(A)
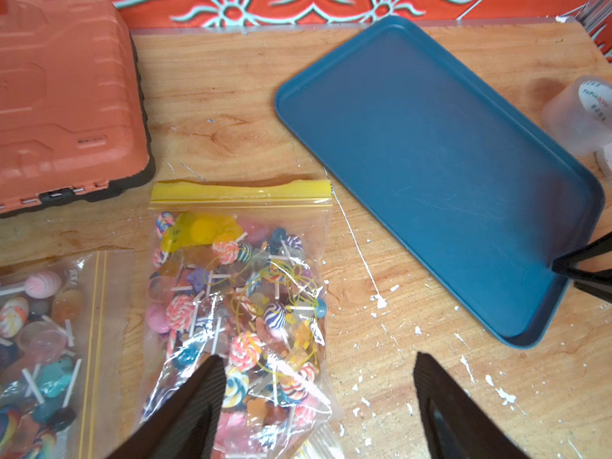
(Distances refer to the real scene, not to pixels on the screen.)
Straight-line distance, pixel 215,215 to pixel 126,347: 5 inches.
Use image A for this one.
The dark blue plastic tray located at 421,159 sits 12 inches from the camera.
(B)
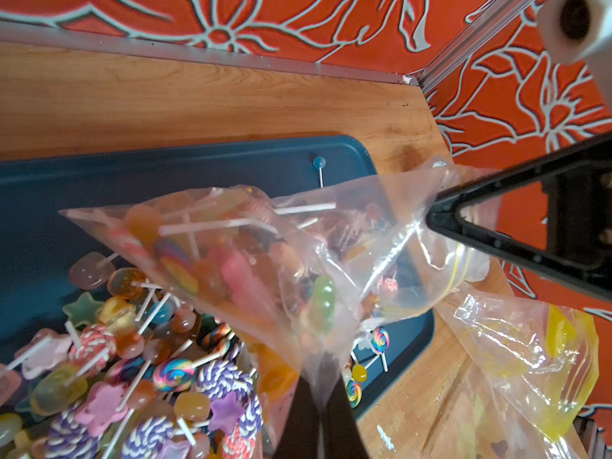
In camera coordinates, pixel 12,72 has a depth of 8 inches.
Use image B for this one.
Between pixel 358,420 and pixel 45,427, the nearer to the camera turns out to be pixel 45,427.
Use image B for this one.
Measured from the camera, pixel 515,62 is 18 inches away.
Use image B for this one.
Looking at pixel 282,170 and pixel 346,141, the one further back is pixel 346,141.
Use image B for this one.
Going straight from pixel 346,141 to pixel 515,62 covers 15 inches.
